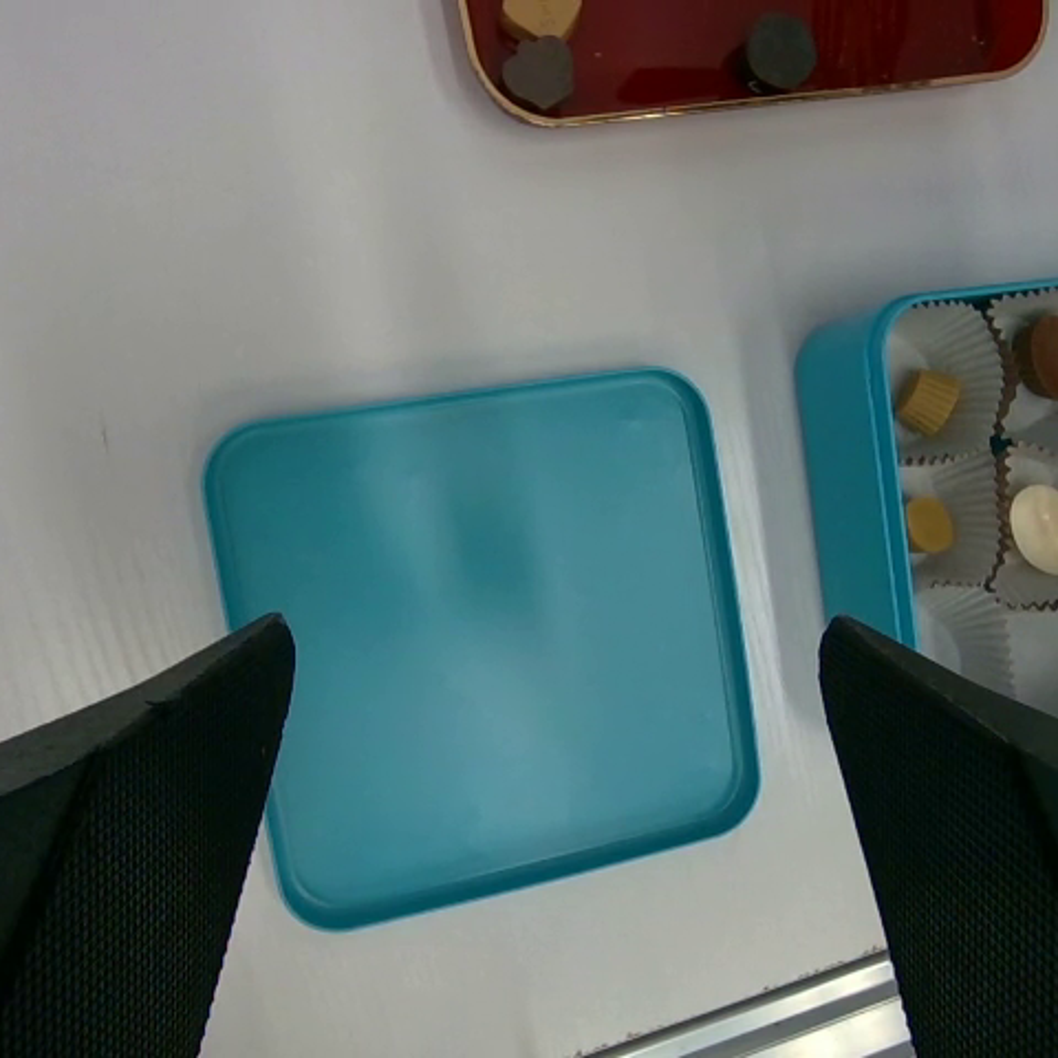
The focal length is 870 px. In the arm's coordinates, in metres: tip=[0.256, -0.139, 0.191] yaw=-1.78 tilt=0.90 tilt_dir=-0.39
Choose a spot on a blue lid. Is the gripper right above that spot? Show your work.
Blue lid: pixel (497, 574)
Where the gripper would land: (456, 582)
Error right in the picture: about 0.016 m
Error up in the picture: about 0.003 m
Picture right, in the arm's axes = (cos(yaw), sin(yaw)) = (cos(-1.78), sin(-1.78)) = (-0.208, -0.978)
Picture up, in the arm's axes = (-sin(yaw), cos(yaw)) = (0.978, -0.208)
Move = error right * picture right + error up * picture up = 0.016 * (-0.208, -0.978) + 0.003 * (0.978, -0.208) = (0.000, -0.016) m
Target = tip + move = (0.256, -0.139) + (0.000, -0.016) = (0.256, -0.155) m
Distance to move = sqrt(0.000^2 + (-0.016)^2) = 0.016 m
Lined up (within 0.02 m)? 0.016 < 0.02, so yes
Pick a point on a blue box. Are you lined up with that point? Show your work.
Blue box: pixel (845, 395)
Where the gripper would land: (456, 582)
Error right in the picture: about 0.140 m
Error up in the picture: about 0.069 m
Picture right, in the arm's axes = (cos(yaw), sin(yaw)) = (cos(-1.78), sin(-1.78)) = (-0.208, -0.978)
Picture up, in the arm's axes = (-sin(yaw), cos(yaw)) = (0.978, -0.208)
Move = error right * picture right + error up * picture up = 0.140 * (-0.208, -0.978) + 0.069 * (0.978, -0.208) = (0.038, -0.151) m
Target = tip + move = (0.256, -0.139) + (0.038, -0.151) = (0.294, -0.290) m
Distance to move = sqrt(0.038^2 + (-0.151)^2) = 0.156 m
Lined up (within 0.02 m)? 0.156 >= 0.02, so no
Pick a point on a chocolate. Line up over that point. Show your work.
Chocolate: pixel (1050, 353)
Where the gripper would land: (456, 582)
Error right in the picture: about 0.243 m
Error up in the picture: about 0.093 m
Picture right, in the arm's axes = (cos(yaw), sin(yaw)) = (cos(-1.78), sin(-1.78)) = (-0.208, -0.978)
Picture up, in the arm's axes = (-sin(yaw), cos(yaw)) = (0.978, -0.208)
Move = error right * picture right + error up * picture up = 0.243 * (-0.208, -0.978) + 0.093 * (0.978, -0.208) = (0.040, -0.257) m
Target = tip + move = (0.256, -0.139) + (0.040, -0.257) = (0.296, -0.396) m
Distance to move = sqrt(0.040^2 + (-0.257)^2) = 0.260 m
Lined up to begin with (within 0.02 m)? 0.260 >= 0.02, so no
